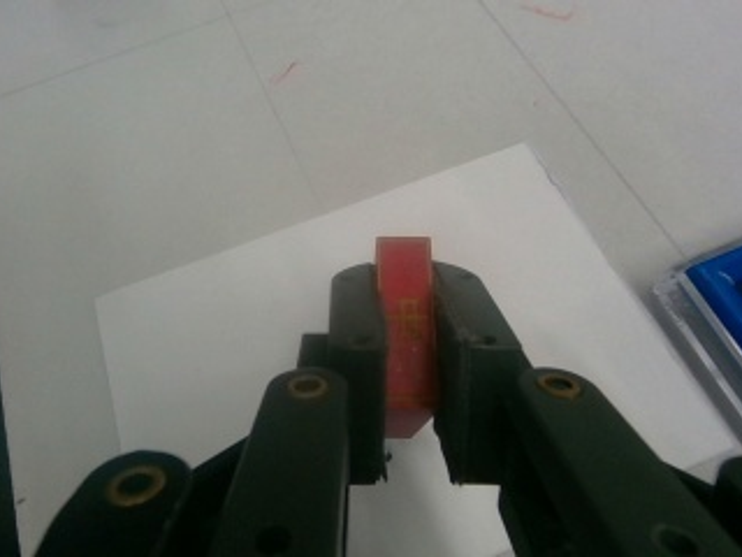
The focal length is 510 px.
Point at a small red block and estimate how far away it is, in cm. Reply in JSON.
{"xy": [404, 319], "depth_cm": 9.4}
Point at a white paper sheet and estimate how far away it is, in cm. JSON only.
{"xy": [214, 337], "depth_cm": 14.9}
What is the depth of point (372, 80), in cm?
18.4
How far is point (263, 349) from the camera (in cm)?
14.6
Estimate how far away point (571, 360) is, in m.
0.14
